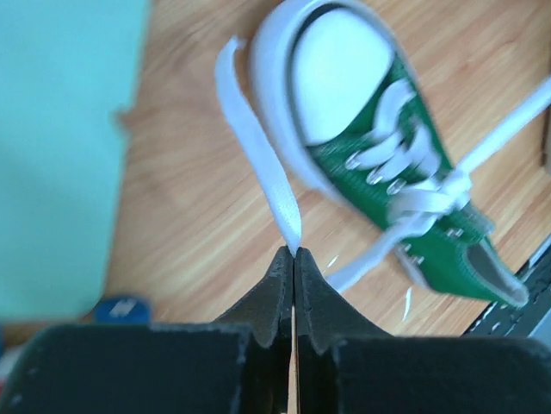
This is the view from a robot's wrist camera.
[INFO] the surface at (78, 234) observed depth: 183 mm
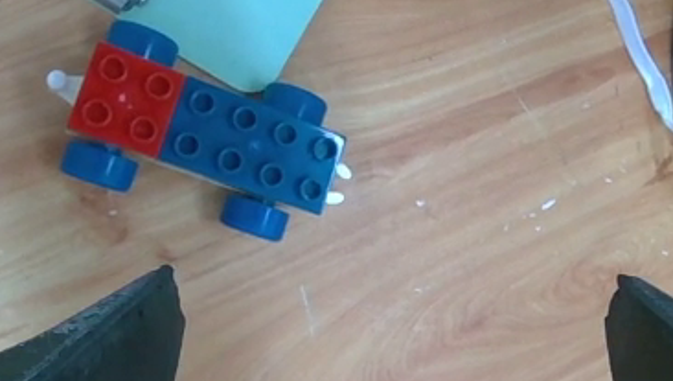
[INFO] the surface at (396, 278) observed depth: 366 mm
